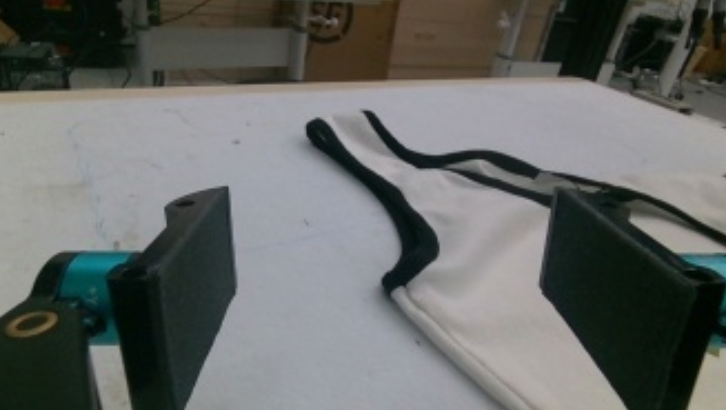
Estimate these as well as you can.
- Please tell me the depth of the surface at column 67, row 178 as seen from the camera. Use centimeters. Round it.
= 24
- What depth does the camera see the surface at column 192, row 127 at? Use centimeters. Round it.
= 32
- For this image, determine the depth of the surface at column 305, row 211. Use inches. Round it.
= 10
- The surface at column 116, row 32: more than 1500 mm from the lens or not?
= Yes
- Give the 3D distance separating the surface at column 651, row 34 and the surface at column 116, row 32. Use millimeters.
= 3083
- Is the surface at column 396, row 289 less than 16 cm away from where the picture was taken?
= No
